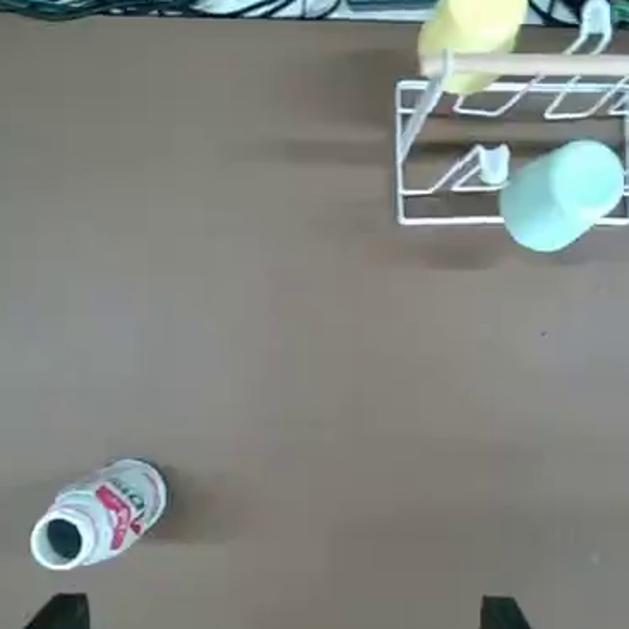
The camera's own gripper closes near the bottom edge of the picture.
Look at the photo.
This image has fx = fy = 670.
forward reach from the jaw tips to the white bottle at (103, 513): 29 cm
the white bottle at (103, 513) horizontal side vs hand: left
